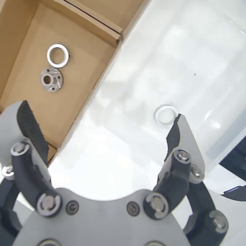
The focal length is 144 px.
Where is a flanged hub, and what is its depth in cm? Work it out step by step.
Location: (52, 79)
Edges: (51, 67), (51, 91)
Span in pixels = 91 - 67 = 24 px
Physical span ~ 5.5 cm
Depth = focal length * physical span / span in pixels = 144 * 5.5 / 24 = 33.0 cm
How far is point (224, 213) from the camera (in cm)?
106.1
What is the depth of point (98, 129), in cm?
33.8
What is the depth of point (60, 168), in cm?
37.6
